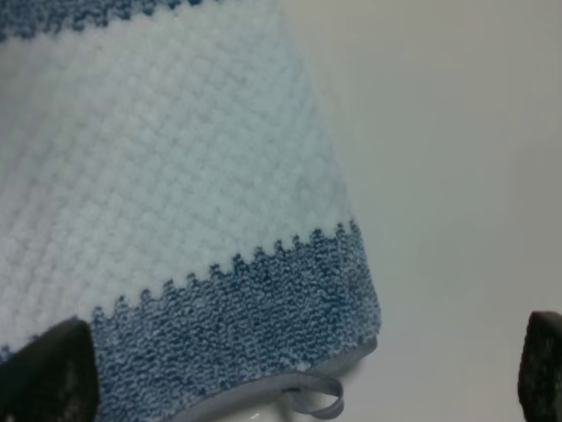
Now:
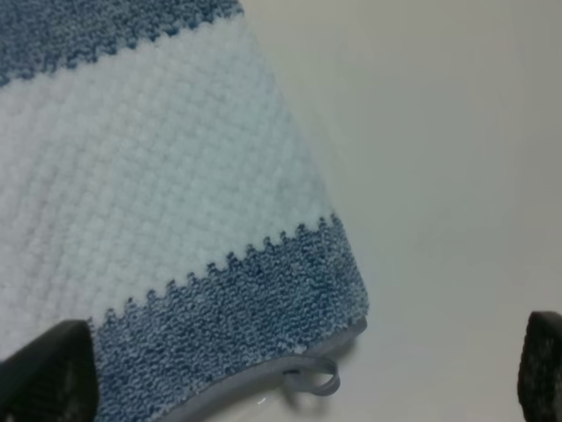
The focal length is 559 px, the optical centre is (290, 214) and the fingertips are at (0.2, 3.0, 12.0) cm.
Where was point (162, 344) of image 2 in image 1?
[153, 351]
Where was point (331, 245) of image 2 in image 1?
[347, 255]
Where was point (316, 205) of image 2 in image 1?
[335, 210]
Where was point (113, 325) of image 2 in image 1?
[100, 326]
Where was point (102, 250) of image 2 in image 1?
[95, 240]
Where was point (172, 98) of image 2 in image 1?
[188, 75]
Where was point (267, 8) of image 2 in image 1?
out of view
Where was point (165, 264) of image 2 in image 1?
[164, 262]
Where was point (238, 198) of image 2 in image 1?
[251, 194]
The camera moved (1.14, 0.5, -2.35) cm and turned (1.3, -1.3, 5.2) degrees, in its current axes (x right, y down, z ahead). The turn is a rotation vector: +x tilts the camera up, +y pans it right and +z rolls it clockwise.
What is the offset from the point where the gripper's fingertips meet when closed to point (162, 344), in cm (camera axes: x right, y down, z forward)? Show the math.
Same point in image 1: (153, 351)
Lens distortion: small
With the camera's turn undone = (153, 351) rotated by (-1.3, 1.3, -5.2) degrees = (179, 375)
Disparity in y = 375 − 344 = 31 px
Pixels from centre = 375 − 214 = 161 px
Depth = (focal length × move down − pixels from centre × move ahead) / disparity = (559 × 0.5 − 161 × (-2.35)) / 31 = (279.5 − (-378.35)) / 31 = 657.85 / 31 = 21.2 cm
Right of the camera = (x − centre x) × depth / focal length = (162 − 290) × 21.2 / 559 = -4.9 cm
Down from the camera = (y − centre y) × depth / focal length = (344 − 214) × 21.2 / 559 = 4.9 cm
From the fingertips = (right, down, depth) − fingertips = (-4.9, 4.9, 21.2) − (0.2, 3.0, 12.0) = (-5.1, 1.9, 9.2) cm
Between the fingers? no
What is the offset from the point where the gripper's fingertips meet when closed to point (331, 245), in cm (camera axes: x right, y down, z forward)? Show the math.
Same point in image 1: (347, 255)
Lens distortion: small
With the camera's turn undone = (347, 255) rotated by (-1.3, 1.3, -5.2) degrees = (364, 262)
Disparity in x = 364 − 331 = 33 px
Pixels from centre = 364 − 290 = 74 px
Depth = (focal length × move right − pixels from centre × move ahead) / disparity = (559 × 1.14 − 74 × (-2.35)) / 33 = (637.26 − (-173.9)) / 33 = 811.16 / 33 = 24.6 cm
Right of the camera = (x − centre x) × depth / focal length = (331 − 290) × 24.6 / 559 = 1.8 cm
Down from the camera = (y − centre y) × depth / focal length = (245 − 214) × 24.6 / 559 = 1.4 cm
From the fingertips = (right, down, depth) − fingertips = (1.8, 1.4, 24.6) − (0.2, 3.0, 12.0) = (1.6, -1.6, 12.6) cm
Between the fingers? no
